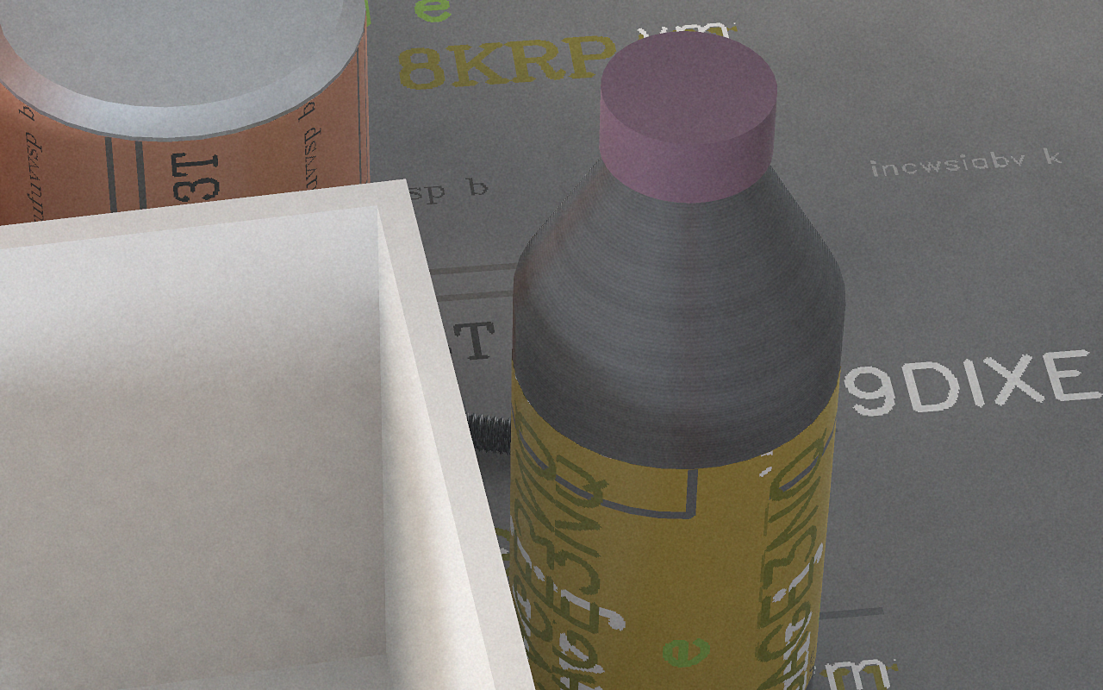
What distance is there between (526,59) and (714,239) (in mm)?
250

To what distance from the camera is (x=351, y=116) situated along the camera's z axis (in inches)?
30.89

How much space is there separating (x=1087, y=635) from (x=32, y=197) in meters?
0.225

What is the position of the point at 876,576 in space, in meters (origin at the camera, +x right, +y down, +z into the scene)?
(0.065, 0.047, 0.825)

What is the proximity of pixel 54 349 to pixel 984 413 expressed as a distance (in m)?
0.220

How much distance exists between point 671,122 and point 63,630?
0.173m

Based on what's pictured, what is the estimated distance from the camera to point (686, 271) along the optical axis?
700mm

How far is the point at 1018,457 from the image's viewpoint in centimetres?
85.0

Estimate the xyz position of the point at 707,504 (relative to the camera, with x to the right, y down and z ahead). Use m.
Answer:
(0.028, 0.028, 0.723)

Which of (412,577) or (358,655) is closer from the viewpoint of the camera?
(412,577)

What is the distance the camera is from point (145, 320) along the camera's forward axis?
0.732 meters

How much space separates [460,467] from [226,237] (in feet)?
0.241

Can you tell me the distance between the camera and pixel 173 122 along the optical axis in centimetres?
75.8

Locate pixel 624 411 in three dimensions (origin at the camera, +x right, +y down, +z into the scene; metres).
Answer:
(0.013, 0.012, 0.710)

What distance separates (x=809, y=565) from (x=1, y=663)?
15.7 centimetres

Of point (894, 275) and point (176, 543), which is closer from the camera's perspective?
point (176, 543)

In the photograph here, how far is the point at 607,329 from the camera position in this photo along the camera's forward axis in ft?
2.317

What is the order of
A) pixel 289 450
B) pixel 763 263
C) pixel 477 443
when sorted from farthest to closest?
pixel 477 443
pixel 289 450
pixel 763 263

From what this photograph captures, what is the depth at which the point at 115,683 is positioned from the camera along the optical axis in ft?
2.607

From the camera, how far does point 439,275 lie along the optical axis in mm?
888

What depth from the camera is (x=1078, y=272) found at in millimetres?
892

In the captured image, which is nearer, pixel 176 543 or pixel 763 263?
pixel 763 263

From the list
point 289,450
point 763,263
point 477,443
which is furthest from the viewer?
point 477,443
